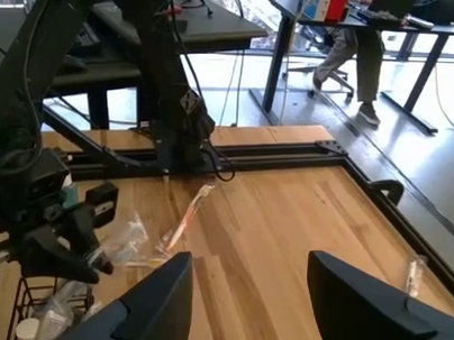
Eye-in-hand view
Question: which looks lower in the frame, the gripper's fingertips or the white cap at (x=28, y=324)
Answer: the white cap at (x=28, y=324)

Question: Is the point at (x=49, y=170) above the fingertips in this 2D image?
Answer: yes

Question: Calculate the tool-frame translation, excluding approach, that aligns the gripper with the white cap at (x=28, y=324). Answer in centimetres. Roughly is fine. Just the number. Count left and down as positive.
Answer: +20, +19

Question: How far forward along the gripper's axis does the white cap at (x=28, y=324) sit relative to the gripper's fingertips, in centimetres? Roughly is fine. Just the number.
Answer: 20

